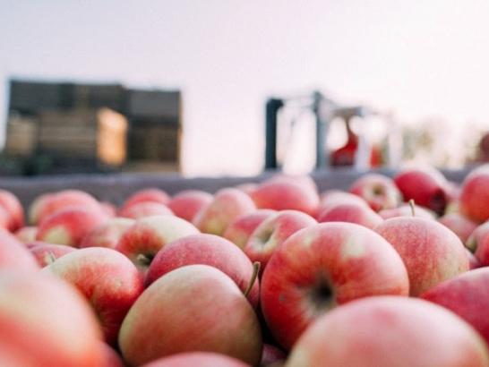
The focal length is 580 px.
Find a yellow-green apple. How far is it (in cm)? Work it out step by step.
Pixel: (327, 275)
Endpoints: (262, 303), (391, 246)
Size in the image = √((391 - 262)² + (303 - 246)²) = 141 px
Physical size ≈ 7.2 cm
Depth = focal length × physical size / size in the image = 580 × 7.2 / 141 = 29.6 cm
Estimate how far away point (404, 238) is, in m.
0.346
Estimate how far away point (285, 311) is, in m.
0.296
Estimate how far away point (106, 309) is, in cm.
32.3
